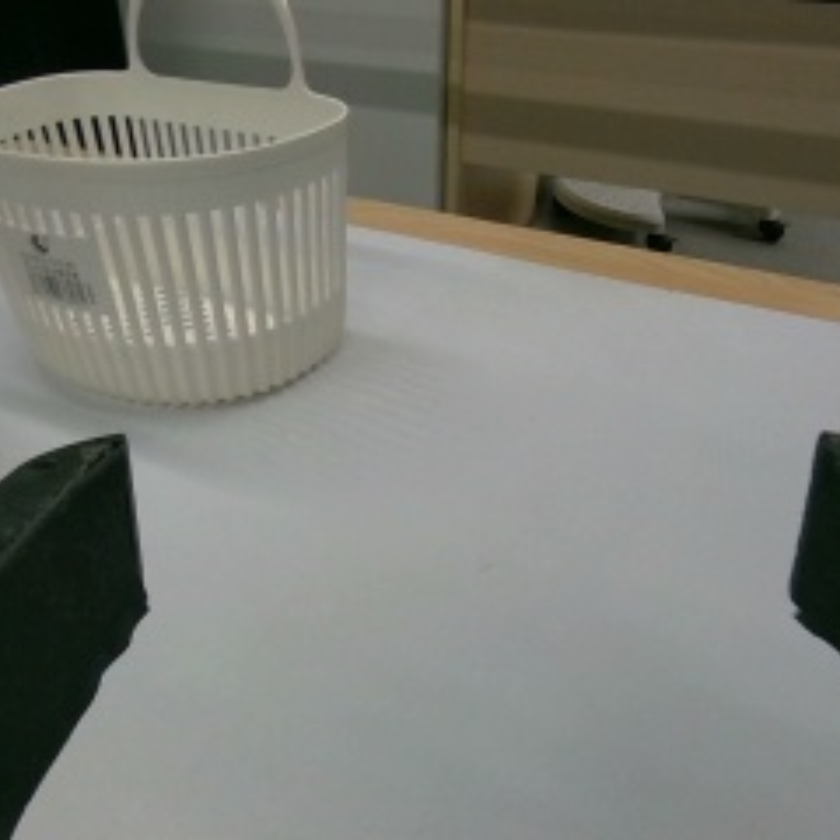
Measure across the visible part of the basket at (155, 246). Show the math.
Physical size: about 14.2 cm
Opposite edges: (1, 276), (348, 135)
Size in the image = sqrt((348 - 1)^2 + (276 - 135)^2) = 375 px
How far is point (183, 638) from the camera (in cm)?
21.2
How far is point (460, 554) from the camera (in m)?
0.238
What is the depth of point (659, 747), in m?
0.185
